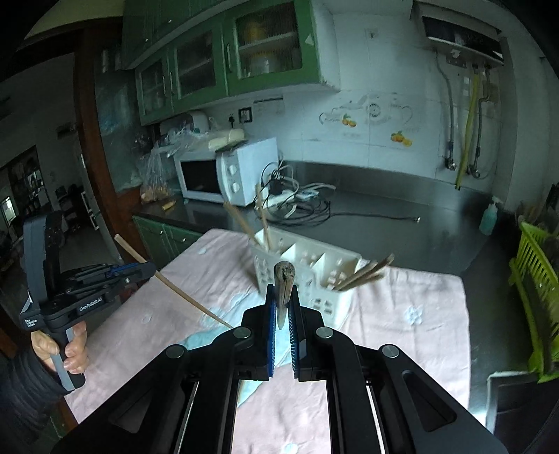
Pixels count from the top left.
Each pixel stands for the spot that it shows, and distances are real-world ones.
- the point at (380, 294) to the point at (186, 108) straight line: 1039 millimetres.
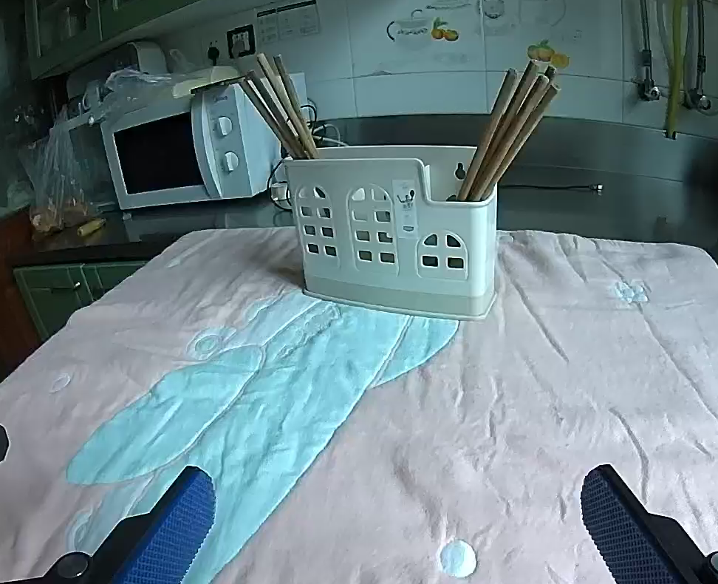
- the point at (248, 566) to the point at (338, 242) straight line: 294 millimetres.
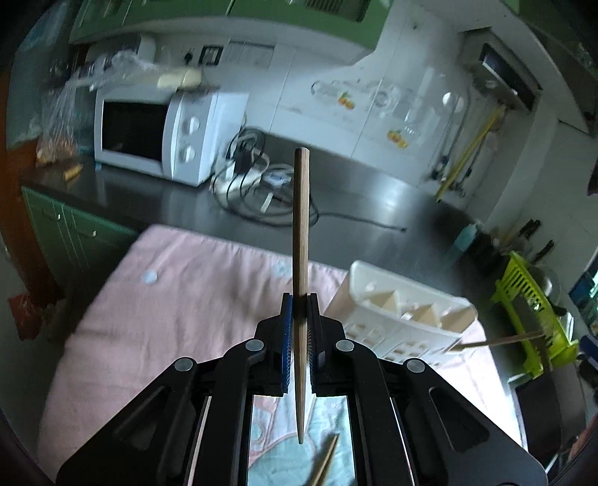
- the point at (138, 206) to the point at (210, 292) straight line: 311 millimetres.
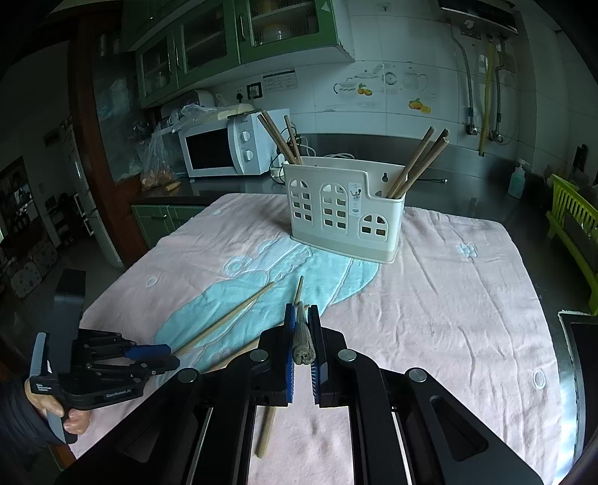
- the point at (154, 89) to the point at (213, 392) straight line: 1386 millimetres.
